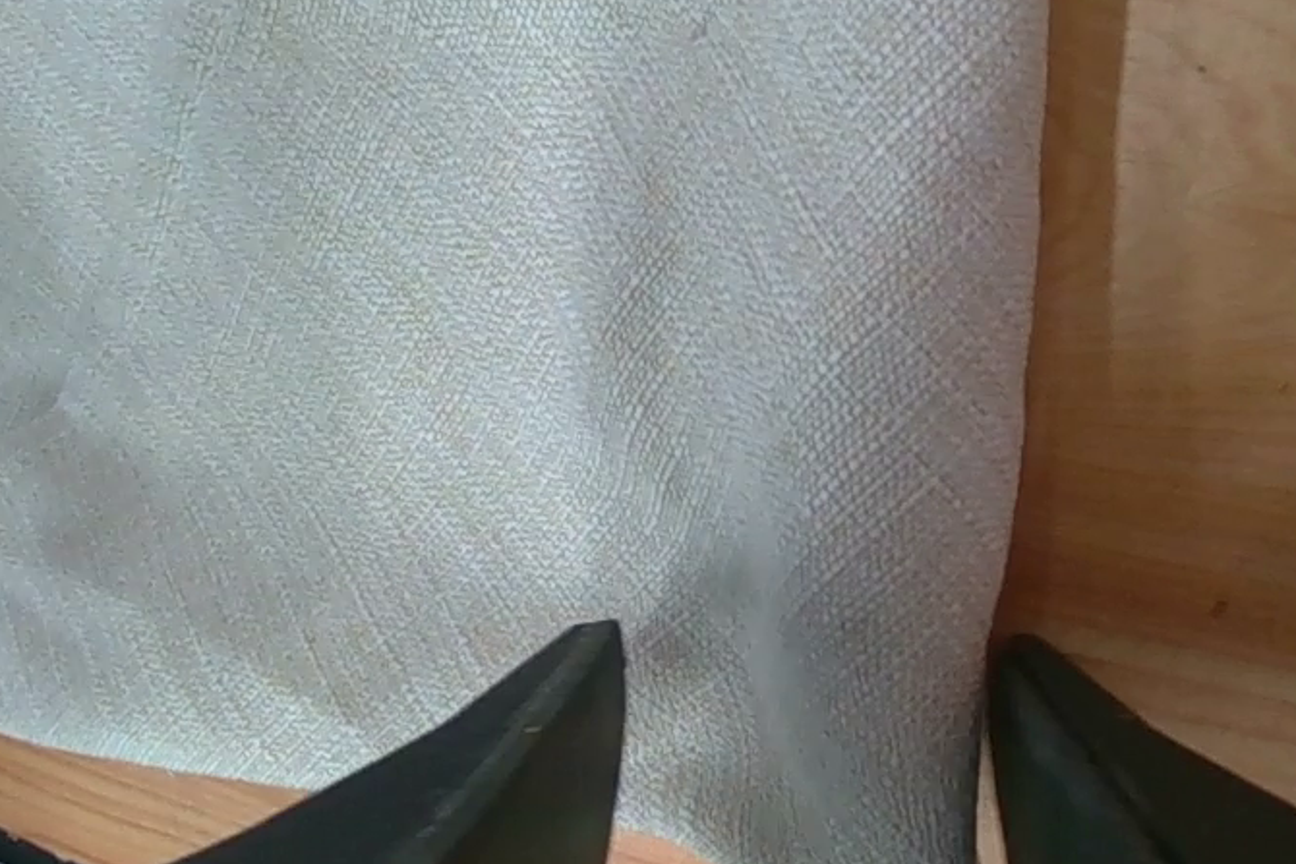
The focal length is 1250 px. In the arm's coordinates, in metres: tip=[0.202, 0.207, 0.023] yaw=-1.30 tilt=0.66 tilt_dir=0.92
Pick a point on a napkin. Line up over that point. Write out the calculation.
Napkin: pixel (465, 256)
Spot straight below the gripper: (809, 653)
Offset right in the image ≈ -0.049 m
Offset up in the image ≈ 0.044 m
Image right, in the arm's axes = (cos(yaw), sin(yaw)) = (cos(-1.30), sin(-1.30)) = (0.267, -0.964)
Image up, in the arm's axes = (-sin(yaw), cos(yaw)) = (0.964, 0.267)
Move = offset right · image right + offset up · image up = -0.049 · (0.267, -0.964) + 0.044 · (0.964, 0.267) = (0.029, 0.059) m
Goal = tip + move = (0.202, 0.207) + (0.029, 0.059) = (0.231, 0.266) m
Length of the move = √(0.029² + 0.059²) = 0.066 m
Lined up already (within 0.02 m)? 0.066 ≥ 0.02, so no
